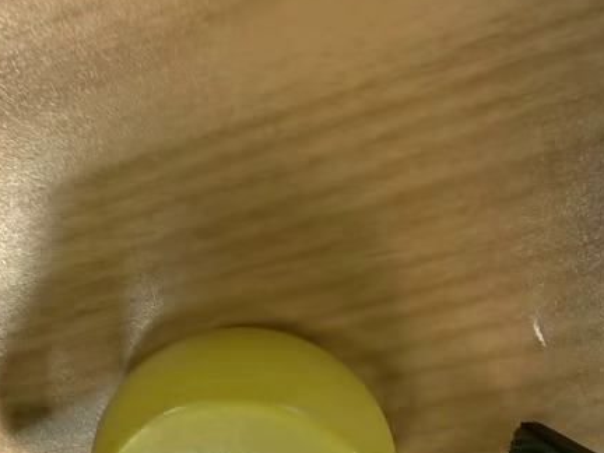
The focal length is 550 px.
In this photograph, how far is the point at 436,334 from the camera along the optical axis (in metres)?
0.096

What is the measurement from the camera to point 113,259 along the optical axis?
89 millimetres

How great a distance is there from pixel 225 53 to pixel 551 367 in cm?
7.7

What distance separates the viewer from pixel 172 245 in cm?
8.9

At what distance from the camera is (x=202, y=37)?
3.13 inches

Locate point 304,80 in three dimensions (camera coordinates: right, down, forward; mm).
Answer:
(0, -22, 82)

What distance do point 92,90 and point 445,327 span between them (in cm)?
7.0

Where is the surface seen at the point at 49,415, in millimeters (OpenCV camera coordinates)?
(-49, 37, 98)

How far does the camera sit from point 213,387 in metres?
0.076

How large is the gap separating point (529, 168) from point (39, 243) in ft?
0.262

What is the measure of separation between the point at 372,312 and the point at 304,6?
0.163 ft

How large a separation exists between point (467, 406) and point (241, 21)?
0.076 meters

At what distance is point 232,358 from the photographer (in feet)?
0.262

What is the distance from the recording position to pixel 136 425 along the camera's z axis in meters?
0.077

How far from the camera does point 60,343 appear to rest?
0.094 meters

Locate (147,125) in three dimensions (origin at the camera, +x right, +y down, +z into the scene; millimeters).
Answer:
(-24, -16, 83)

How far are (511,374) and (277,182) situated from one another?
54 mm

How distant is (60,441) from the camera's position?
100 millimetres
